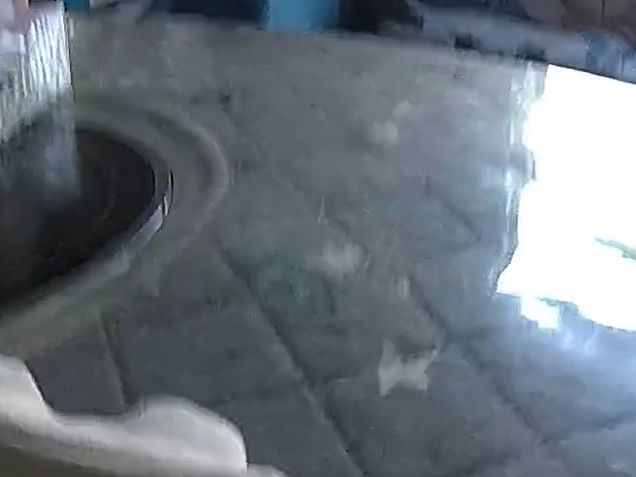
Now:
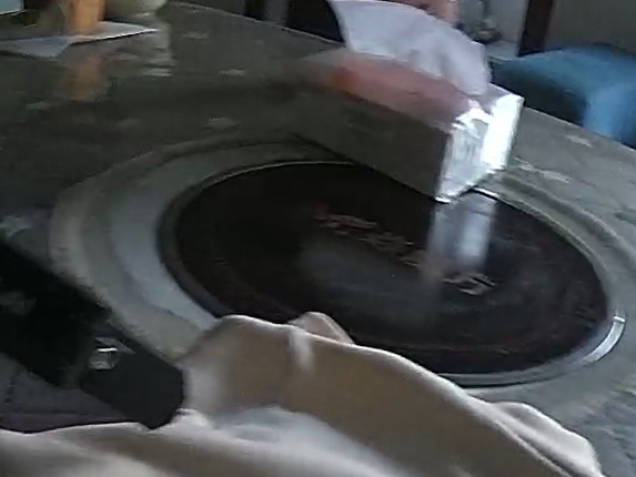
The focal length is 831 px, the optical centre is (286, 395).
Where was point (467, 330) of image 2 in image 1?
out of view
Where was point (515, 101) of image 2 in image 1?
[60, 16]
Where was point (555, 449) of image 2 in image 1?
out of view
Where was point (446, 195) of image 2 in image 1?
out of view
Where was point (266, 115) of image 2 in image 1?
out of view
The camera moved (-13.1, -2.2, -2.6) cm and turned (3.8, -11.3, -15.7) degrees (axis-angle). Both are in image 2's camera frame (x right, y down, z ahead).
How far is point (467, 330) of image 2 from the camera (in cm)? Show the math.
Same point in image 1: out of view, so can't triangulate
Estimated depth ≈ 36.8 cm
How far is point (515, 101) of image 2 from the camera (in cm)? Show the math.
Same point in image 1: (60, 16)
Lens distortion: too large to triangulate
Estimated depth ≈ 49.7 cm
